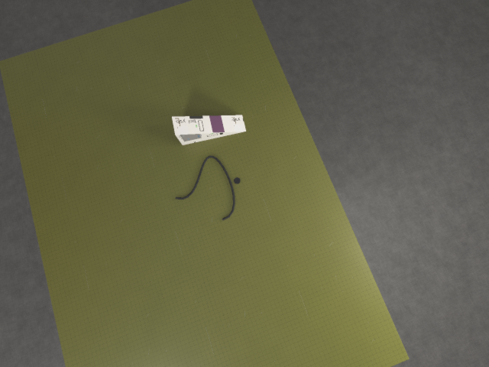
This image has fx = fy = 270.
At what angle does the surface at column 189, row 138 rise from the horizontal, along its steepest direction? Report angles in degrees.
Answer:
89
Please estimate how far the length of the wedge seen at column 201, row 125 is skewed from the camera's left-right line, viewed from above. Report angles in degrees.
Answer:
13
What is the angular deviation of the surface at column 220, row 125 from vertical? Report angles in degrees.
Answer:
67
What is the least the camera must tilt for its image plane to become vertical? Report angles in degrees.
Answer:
79
